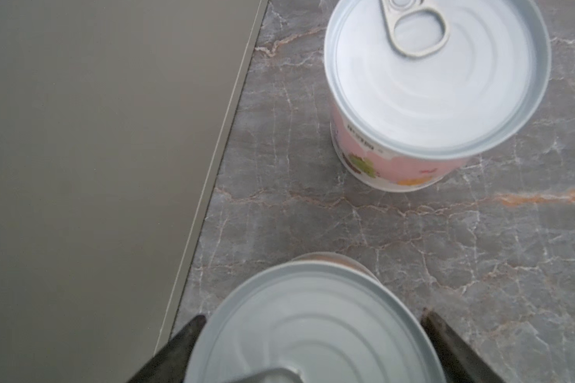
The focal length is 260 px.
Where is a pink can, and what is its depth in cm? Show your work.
Location: (437, 39)
Edges: (328, 81), (550, 60)
Span in pixels = √((550 - 328)² + (81 - 60)²) = 223 px
Physical span ≈ 7.4 cm
Distance from the camera = focal length × physical span / span in pixels = 260 × 7.4 / 223 = 8.6 cm
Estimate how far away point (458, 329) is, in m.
0.128
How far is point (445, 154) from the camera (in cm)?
8.8
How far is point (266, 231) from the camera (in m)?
0.146
